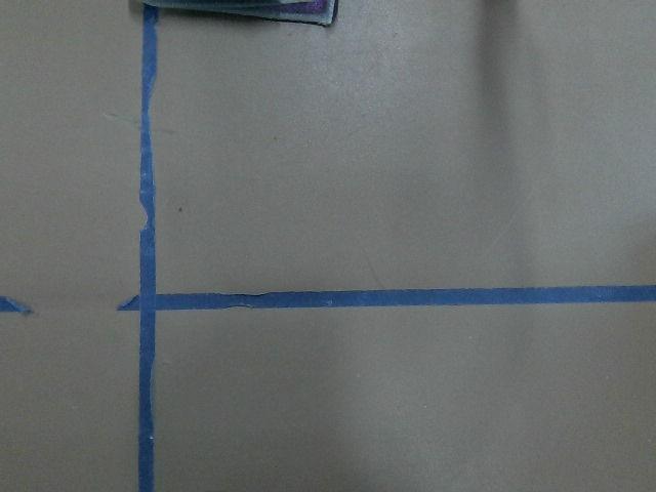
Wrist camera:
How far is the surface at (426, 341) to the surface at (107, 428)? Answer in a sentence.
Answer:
The estimated distance from the surface at (107, 428) to the surface at (426, 341) is 20.6cm.
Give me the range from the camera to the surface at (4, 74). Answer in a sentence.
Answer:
The surface at (4, 74) sits 30.5cm from the camera.
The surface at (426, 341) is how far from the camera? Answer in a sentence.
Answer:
The surface at (426, 341) appears at a camera distance of 29.3cm.
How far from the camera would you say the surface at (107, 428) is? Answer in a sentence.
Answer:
The camera sees the surface at (107, 428) at a depth of 29.4cm.
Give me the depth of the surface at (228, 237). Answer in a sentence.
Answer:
Along the camera's viewing axis, the surface at (228, 237) is 29.8cm out.
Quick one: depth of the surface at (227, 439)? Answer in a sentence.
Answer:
Measured from the camera, the surface at (227, 439) is 29.3cm away.
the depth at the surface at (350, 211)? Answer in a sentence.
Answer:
The z-distance from the camera to the surface at (350, 211) is 29.7cm.
